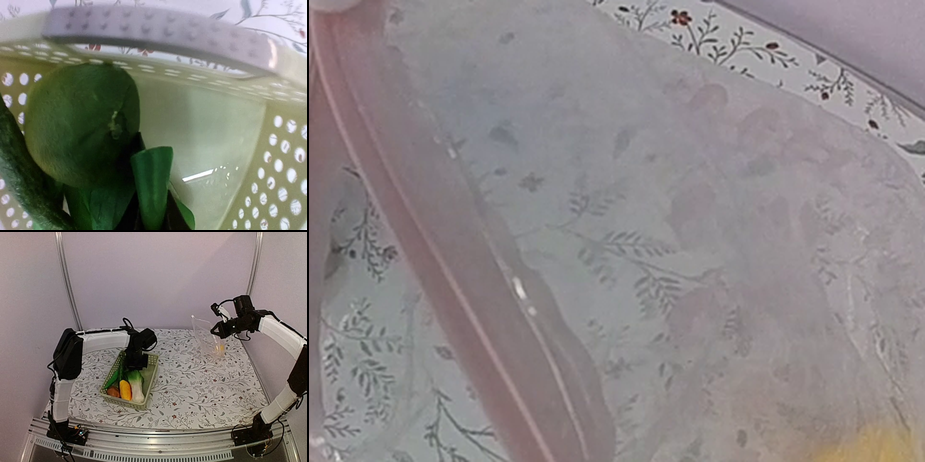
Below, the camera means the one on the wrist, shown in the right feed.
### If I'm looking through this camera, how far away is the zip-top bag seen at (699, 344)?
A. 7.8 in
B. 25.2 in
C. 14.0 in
C

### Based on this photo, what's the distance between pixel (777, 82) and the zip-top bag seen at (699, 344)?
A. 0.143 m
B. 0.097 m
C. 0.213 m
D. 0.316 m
C

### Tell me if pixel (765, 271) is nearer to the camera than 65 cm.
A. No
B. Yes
B

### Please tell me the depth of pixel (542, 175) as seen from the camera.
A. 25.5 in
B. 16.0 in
B

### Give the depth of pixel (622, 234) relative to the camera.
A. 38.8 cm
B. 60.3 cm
A

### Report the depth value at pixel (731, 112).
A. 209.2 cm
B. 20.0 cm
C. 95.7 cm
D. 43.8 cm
D

